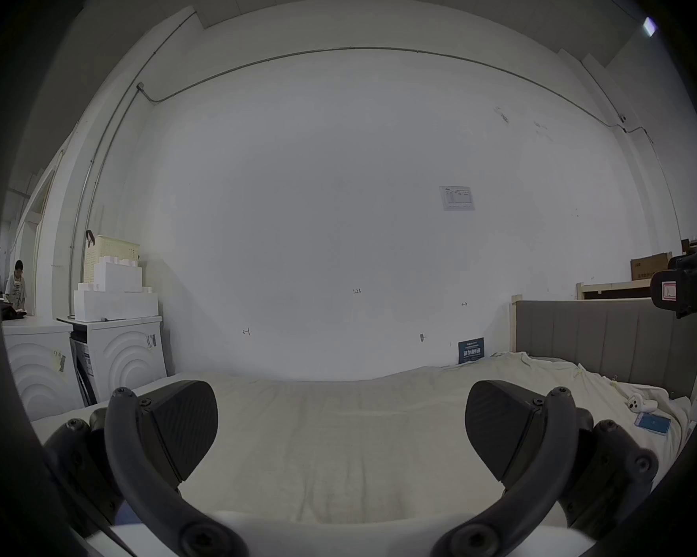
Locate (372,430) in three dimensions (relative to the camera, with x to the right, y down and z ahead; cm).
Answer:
(7.8, 47.9, 59.8)

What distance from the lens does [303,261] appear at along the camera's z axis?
1.21 metres

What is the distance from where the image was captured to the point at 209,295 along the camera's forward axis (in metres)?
1.20

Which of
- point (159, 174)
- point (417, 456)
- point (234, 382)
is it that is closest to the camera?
point (417, 456)

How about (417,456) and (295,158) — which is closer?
(417,456)

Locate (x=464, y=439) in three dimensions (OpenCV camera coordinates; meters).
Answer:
(0.327, 0.452, 0.470)

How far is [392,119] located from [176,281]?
1.85 metres

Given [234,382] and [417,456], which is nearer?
[417,456]

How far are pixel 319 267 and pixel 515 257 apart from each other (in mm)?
1243

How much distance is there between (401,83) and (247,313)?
2.04 meters

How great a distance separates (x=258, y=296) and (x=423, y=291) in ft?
3.02

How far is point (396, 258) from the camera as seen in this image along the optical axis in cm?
120.2

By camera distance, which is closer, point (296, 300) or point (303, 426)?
point (303, 426)

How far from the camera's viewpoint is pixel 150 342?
0.95 metres

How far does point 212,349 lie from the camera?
1.17 m

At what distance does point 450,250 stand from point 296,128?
1274 millimetres

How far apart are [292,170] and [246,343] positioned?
108.0 centimetres

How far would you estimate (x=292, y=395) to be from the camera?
90.0 centimetres

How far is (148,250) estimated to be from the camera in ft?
4.04

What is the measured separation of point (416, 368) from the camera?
1.14 metres

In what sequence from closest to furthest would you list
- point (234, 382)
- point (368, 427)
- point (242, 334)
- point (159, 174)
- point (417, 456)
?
point (417, 456), point (368, 427), point (234, 382), point (242, 334), point (159, 174)

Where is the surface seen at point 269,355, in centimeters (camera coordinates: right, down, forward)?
(-44.0, 43.4, 116.4)

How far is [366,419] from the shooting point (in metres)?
0.67
